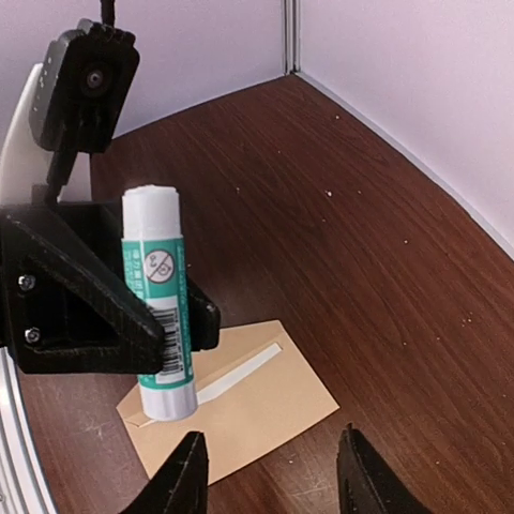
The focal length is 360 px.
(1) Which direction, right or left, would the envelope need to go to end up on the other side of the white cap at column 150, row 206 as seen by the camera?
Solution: left
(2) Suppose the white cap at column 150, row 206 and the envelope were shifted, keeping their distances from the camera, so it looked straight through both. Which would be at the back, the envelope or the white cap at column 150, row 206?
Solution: the envelope
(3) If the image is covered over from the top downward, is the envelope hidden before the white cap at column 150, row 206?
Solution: no
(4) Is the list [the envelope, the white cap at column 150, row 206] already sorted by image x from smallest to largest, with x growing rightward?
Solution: no
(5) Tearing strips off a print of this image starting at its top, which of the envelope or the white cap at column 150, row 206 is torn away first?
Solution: the white cap
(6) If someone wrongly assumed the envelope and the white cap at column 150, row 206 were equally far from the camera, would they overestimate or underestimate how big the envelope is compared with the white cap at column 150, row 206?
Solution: underestimate
